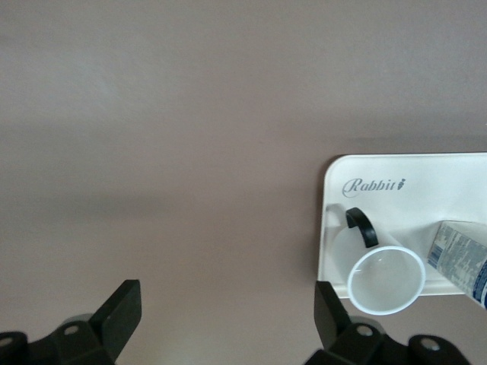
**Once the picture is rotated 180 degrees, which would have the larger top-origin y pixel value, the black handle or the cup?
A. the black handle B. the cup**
A. the black handle

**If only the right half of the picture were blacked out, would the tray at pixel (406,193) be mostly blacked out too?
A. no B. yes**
B. yes

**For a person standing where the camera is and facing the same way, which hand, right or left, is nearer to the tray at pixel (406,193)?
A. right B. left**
A. right

